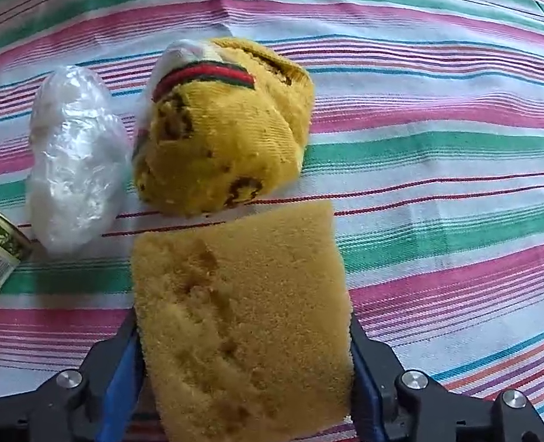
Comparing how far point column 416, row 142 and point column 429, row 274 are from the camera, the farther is point column 416, row 142.
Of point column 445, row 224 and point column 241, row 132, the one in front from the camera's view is point column 241, row 132.
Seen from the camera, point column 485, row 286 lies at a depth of 129 mm.
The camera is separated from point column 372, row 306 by 125 mm.
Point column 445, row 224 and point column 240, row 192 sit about 88 mm from each other.
